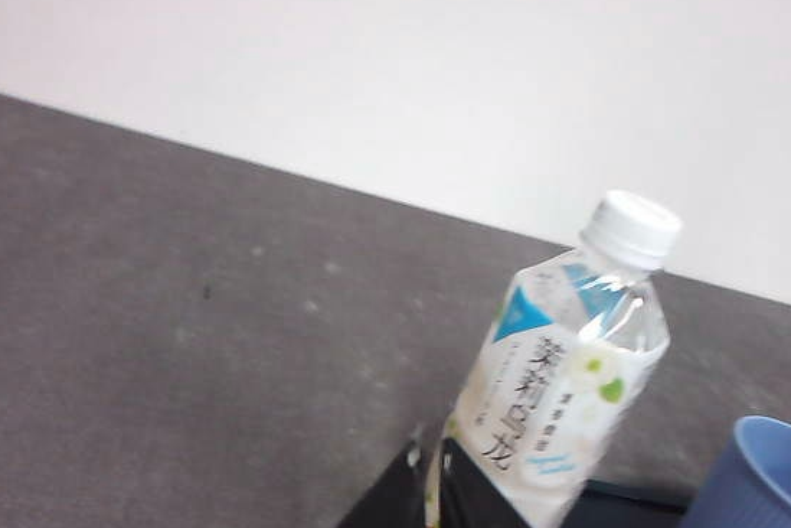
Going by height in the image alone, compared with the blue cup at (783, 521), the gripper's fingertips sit higher.
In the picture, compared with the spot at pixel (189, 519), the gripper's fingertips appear higher.
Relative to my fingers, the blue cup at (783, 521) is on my right.
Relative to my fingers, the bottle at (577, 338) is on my right.
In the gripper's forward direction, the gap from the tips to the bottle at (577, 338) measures 11 centimetres.
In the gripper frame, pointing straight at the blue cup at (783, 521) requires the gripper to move down.
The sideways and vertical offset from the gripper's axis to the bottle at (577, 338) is 5 centimetres to the right and 2 centimetres down.
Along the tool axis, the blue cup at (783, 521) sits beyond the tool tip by 15 centimetres.
